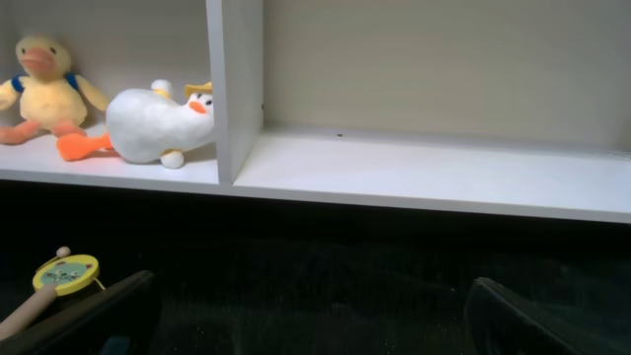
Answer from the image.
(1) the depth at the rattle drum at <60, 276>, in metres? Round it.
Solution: 0.29 m
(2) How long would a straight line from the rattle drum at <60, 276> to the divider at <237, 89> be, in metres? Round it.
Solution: 0.24 m
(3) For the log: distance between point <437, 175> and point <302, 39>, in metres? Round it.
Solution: 0.25 m
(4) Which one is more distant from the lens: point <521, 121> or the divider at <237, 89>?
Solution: point <521, 121>
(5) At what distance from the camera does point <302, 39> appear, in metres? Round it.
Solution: 0.43 m
